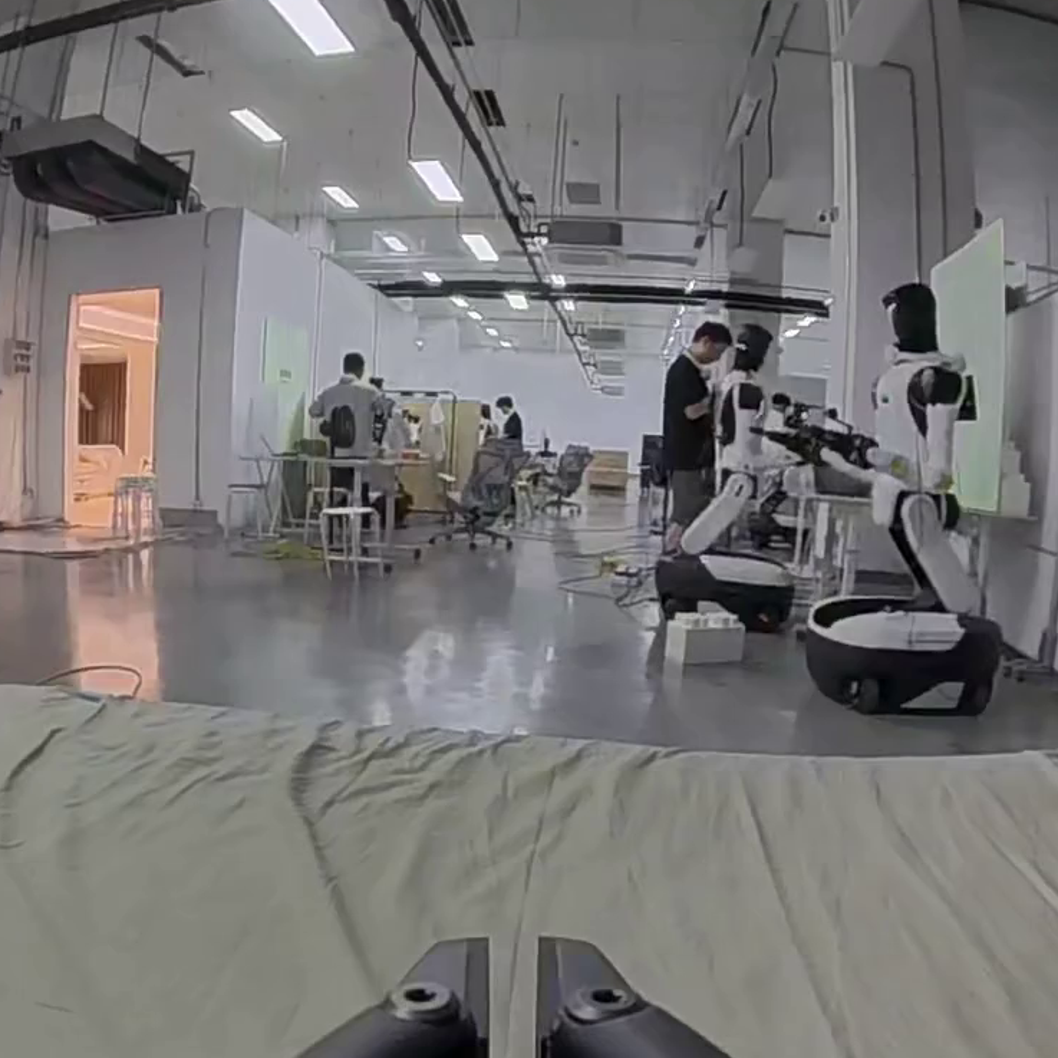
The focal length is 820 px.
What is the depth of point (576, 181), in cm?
765.3
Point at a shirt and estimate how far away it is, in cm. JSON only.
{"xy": [686, 438], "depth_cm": 454.3}
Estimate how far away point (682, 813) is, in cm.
81.6
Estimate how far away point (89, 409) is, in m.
6.873
